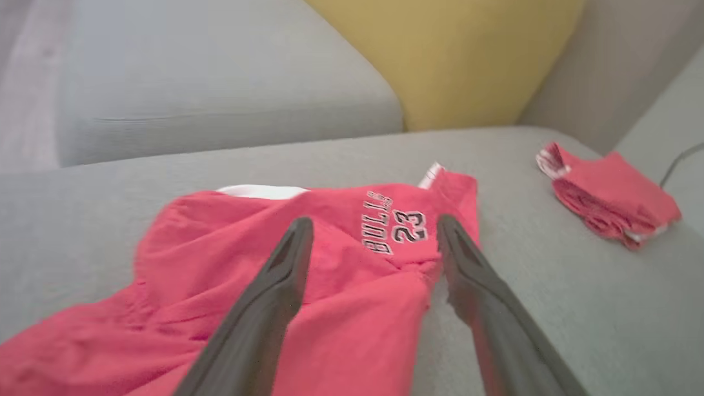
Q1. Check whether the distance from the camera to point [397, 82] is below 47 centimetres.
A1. no

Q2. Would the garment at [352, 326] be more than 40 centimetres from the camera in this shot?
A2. no

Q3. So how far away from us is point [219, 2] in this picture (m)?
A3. 0.68 metres

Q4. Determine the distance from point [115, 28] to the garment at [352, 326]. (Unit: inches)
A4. 25 inches

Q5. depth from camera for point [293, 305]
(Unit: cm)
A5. 8 centimetres

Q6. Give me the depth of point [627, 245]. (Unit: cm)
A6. 36 centimetres

